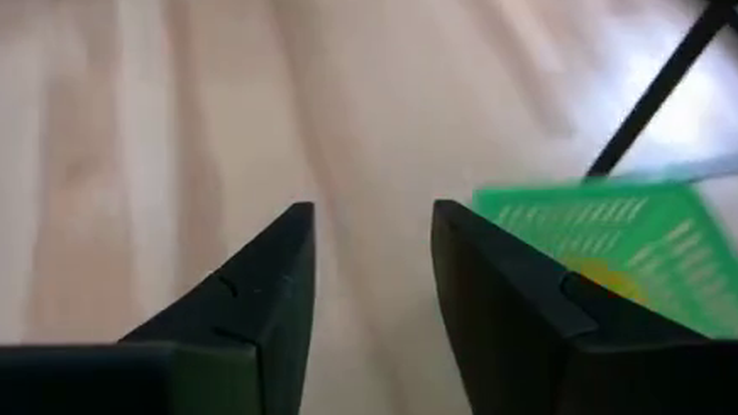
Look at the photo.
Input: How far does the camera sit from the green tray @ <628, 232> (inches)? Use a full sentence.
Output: The picture puts the green tray @ <628, 232> at a depth of 10.6in.
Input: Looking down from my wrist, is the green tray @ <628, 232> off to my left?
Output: No.
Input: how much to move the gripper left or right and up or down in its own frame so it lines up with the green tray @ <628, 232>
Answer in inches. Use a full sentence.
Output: In the gripper frame, pointing the fingers straight at the green tray @ <628, 232> calls for a shift of 5.3in right and 3.2in down.
